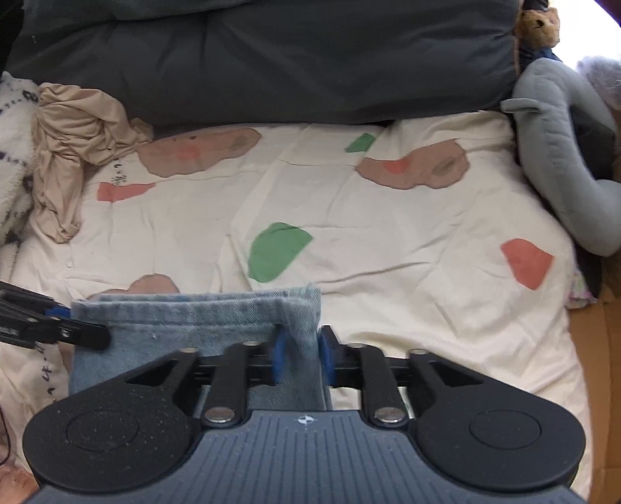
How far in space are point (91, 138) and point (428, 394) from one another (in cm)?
47.1

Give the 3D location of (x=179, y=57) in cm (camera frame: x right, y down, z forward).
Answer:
(-18.4, -28.7, 28.8)

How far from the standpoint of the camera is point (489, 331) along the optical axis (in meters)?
0.243

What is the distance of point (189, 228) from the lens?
30.4 cm

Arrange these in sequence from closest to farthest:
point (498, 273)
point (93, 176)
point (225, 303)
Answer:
point (225, 303) < point (498, 273) < point (93, 176)

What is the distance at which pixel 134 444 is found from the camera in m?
0.041

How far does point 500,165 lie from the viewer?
292 millimetres

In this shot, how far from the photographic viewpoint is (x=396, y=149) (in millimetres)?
341

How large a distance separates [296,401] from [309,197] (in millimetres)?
237

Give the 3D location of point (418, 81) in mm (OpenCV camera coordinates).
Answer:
(138, -239, 301)

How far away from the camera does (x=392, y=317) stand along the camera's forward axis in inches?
10.19

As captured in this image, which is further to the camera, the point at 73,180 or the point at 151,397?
the point at 73,180

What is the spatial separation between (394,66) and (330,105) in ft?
0.346

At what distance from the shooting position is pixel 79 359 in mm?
155

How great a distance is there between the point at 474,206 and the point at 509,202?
4.7cm

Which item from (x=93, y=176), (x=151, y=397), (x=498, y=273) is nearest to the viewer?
(x=151, y=397)

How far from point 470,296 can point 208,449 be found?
0.904 feet

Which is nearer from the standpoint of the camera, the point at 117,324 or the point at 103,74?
the point at 117,324

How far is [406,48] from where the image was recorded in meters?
0.276

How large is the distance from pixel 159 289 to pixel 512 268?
373 mm

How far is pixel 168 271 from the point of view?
277mm

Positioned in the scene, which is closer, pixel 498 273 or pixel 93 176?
pixel 498 273

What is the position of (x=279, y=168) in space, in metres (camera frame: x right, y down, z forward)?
(-0.043, -0.123, 0.350)
